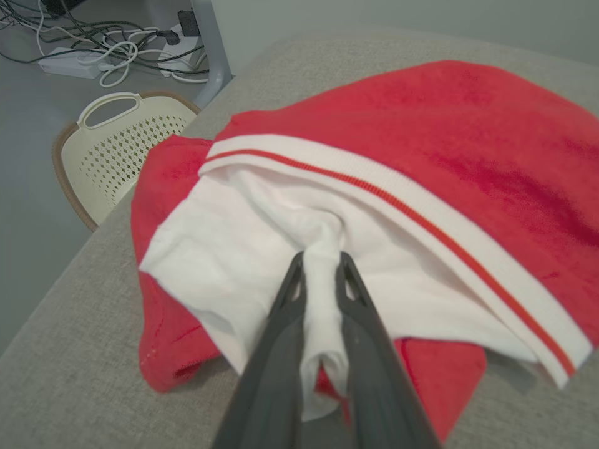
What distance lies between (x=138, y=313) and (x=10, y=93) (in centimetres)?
117.8

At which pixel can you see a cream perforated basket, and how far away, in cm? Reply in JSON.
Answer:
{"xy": [118, 143], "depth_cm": 63.4}

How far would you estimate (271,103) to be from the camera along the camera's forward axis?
216mm

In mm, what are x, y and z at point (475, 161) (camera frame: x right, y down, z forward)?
(58, -21, 95)

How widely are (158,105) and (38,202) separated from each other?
0.337 meters

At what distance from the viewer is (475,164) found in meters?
0.096

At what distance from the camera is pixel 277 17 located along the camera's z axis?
1.917ft

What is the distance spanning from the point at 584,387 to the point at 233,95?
25.6 cm

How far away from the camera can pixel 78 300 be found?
0.151 metres

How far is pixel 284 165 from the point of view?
4.16 inches

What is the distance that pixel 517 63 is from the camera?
0.711 ft

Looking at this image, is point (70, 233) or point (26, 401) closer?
point (26, 401)

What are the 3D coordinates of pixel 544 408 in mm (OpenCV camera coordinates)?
(84, 63, 91)

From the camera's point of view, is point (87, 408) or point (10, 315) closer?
point (87, 408)

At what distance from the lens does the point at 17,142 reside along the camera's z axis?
0.803m

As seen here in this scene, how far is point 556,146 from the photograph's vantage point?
0.091m

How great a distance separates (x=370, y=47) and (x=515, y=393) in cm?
25.7

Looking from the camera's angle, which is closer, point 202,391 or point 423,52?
point 202,391
